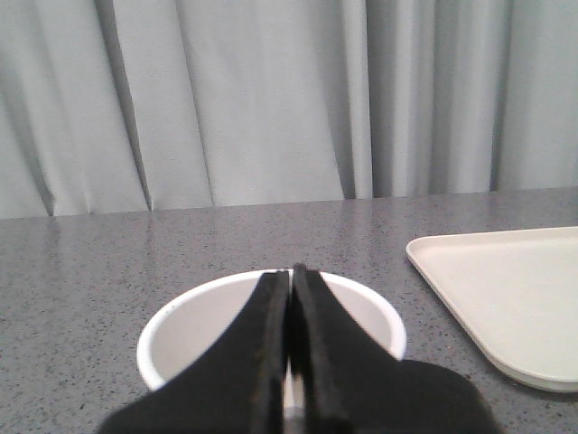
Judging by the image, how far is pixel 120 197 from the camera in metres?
0.64

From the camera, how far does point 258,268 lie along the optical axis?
42.9cm

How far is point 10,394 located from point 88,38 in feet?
1.47

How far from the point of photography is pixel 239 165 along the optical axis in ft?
2.10

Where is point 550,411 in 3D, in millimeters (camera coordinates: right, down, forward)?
(136, 112, 233)

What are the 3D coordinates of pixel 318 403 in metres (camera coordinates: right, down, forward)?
(0.004, 0.030, 0.065)

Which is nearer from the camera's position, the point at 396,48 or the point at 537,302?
the point at 537,302

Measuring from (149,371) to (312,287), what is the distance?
7.6 cm

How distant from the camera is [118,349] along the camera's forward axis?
309mm

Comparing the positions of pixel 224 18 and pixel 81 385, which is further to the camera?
pixel 224 18

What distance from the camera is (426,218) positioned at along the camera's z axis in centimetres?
54.7

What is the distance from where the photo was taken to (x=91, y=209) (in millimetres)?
638

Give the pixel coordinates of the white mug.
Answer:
(194, 326)

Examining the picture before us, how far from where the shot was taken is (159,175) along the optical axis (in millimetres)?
625

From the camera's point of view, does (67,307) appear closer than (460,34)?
Yes

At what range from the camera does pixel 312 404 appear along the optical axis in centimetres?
7.2

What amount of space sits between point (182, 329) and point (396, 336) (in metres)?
0.09

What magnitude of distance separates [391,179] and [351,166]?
0.07m
